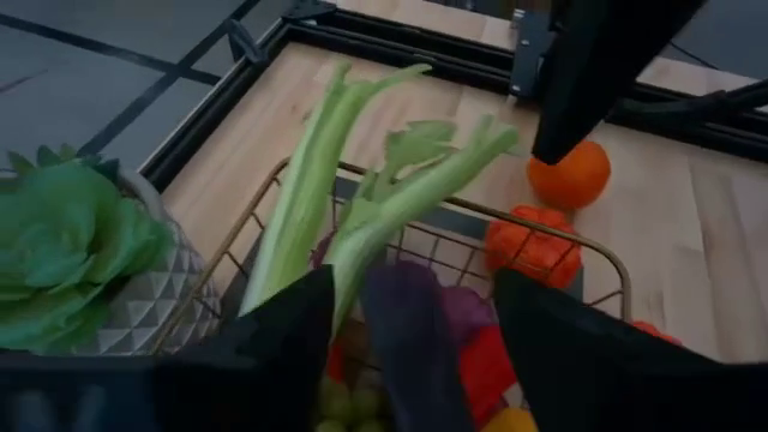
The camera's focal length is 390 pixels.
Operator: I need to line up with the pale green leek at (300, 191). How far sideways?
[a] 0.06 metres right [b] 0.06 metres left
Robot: [b] 0.06 metres left
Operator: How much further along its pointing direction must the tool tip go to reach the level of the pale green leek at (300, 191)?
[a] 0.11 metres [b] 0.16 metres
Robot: [a] 0.11 metres
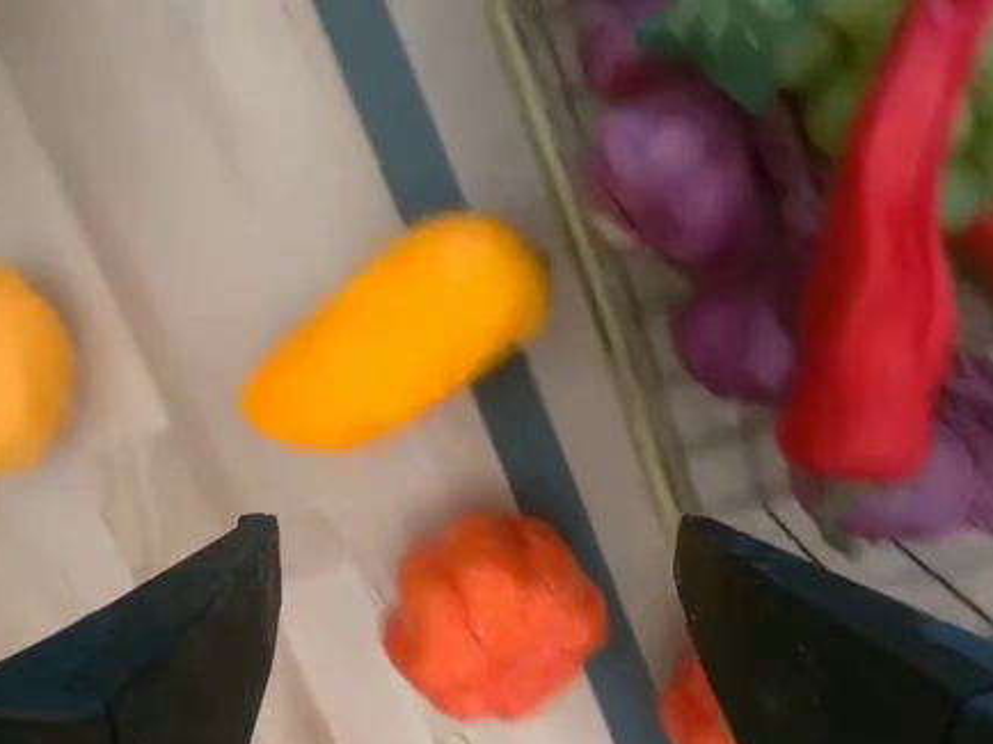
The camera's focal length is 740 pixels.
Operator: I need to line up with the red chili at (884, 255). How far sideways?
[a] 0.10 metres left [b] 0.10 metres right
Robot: [b] 0.10 metres right
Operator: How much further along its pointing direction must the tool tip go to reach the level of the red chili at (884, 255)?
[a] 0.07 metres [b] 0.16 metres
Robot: [a] 0.07 metres
